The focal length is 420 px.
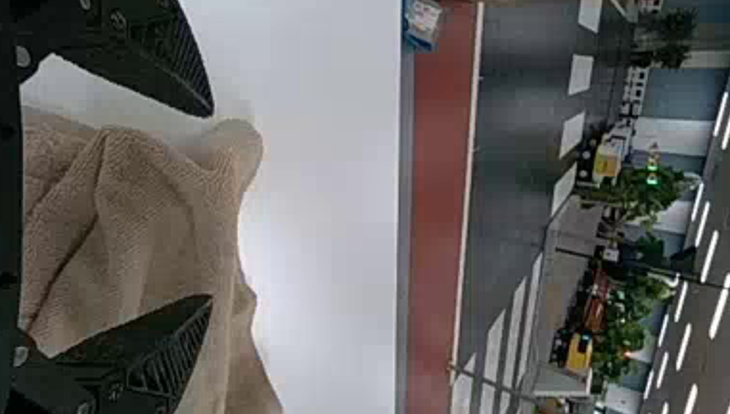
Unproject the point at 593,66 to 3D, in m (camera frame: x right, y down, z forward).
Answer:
(4.013, -2.481, 7.190)

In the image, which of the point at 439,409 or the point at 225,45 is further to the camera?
the point at 439,409

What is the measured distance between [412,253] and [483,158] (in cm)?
123.0

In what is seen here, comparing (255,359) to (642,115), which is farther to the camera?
(642,115)

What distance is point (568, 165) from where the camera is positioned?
23.141 ft

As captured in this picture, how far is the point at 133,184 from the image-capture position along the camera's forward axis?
0.268 meters

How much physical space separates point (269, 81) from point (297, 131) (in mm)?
57

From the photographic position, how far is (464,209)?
3.191 metres

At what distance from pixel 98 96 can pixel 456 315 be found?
3.505 meters

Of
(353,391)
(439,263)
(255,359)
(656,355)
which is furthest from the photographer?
(656,355)

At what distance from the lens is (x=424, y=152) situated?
2.451 metres

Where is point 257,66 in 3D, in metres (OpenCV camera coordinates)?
(-0.090, -0.119, 0.350)

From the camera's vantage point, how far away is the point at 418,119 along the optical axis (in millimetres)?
2318

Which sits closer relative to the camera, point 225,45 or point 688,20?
point 225,45

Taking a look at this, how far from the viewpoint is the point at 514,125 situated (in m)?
3.964

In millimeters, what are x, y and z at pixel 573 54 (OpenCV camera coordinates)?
(2948, -2152, 5772)

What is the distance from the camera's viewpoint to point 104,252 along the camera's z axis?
0.847ft

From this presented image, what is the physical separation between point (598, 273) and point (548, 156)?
618.2 cm

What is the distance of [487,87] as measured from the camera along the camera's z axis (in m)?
3.146

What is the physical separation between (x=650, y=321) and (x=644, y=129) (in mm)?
5775

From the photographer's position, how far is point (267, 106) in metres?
0.367

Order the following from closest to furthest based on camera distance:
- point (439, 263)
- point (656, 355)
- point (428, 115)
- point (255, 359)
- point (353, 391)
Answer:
point (255, 359) → point (353, 391) → point (428, 115) → point (439, 263) → point (656, 355)

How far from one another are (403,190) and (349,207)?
6.011 feet
